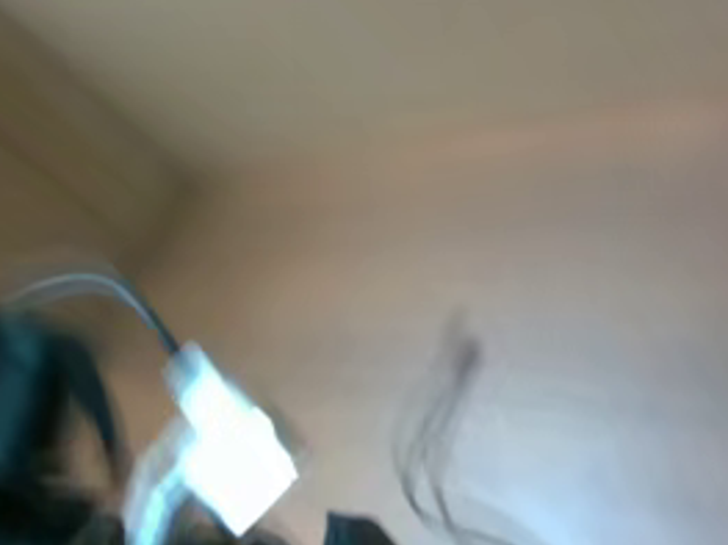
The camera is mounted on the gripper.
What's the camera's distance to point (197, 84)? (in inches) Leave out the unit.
34.5
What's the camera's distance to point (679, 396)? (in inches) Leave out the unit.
18.8
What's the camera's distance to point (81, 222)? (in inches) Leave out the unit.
39.1
